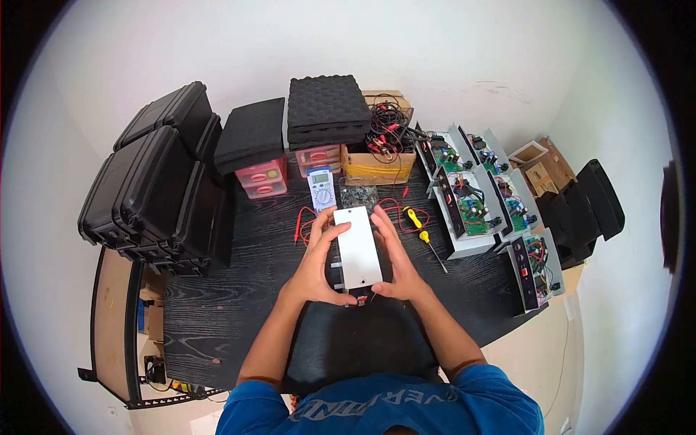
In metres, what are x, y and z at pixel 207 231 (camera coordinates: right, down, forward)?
(-0.310, 0.034, 0.457)

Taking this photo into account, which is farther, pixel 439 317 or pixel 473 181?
pixel 473 181

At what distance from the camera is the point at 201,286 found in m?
0.520

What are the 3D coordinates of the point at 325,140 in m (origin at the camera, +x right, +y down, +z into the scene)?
(-0.035, -0.199, 0.551)

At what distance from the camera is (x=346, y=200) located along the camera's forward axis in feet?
2.148

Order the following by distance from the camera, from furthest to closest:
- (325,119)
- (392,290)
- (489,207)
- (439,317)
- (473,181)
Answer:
(473,181) → (489,207) → (325,119) → (439,317) → (392,290)

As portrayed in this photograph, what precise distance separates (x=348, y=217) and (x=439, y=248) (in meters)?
0.325

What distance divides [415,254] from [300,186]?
1.341 ft

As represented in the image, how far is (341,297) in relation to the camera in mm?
341

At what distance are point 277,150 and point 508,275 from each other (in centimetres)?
75.0

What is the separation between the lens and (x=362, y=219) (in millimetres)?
388

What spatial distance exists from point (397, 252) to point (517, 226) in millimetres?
469

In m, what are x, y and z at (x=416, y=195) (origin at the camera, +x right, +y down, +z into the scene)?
(0.243, -0.067, 0.662)

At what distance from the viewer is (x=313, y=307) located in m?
0.507

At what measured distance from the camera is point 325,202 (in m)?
0.601

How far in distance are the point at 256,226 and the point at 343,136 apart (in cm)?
35.3

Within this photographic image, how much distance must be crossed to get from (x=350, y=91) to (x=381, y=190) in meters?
0.316

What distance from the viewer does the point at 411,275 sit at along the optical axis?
0.370 meters

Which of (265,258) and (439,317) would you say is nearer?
(439,317)

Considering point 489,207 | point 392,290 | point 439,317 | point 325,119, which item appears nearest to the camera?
point 392,290

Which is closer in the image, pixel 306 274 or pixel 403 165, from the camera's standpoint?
pixel 306 274

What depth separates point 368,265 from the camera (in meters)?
0.343

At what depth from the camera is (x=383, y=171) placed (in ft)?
2.064
